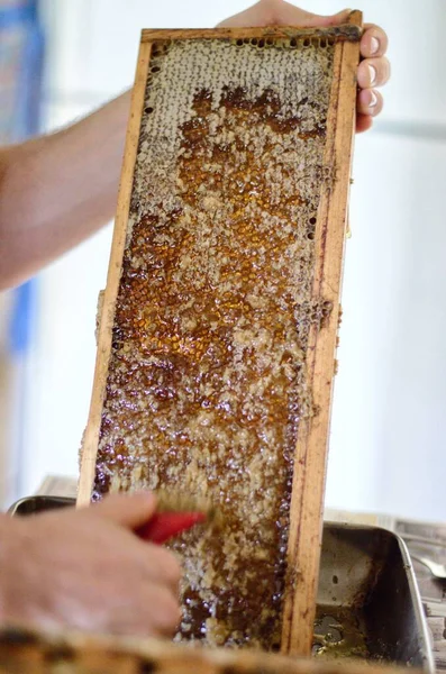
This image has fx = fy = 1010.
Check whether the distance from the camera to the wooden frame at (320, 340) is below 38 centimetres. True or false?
false

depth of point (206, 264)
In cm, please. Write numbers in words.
seventy centimetres

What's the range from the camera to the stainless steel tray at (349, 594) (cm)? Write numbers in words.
seventy-five centimetres

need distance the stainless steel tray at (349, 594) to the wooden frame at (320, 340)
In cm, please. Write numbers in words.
twenty-one centimetres

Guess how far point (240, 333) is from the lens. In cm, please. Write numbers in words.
sixty-eight centimetres

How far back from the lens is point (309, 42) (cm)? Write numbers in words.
seventy-three centimetres

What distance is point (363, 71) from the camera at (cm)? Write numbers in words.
seventy-one centimetres

